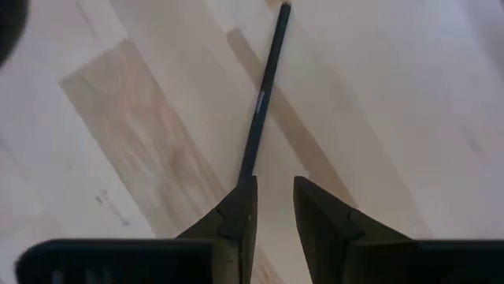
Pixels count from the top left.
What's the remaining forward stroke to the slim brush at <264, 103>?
About 4.1 centimetres, forward only.
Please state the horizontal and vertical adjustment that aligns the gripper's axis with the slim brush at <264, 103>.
Move 0.5 centimetres to the left and 2.9 centimetres up.
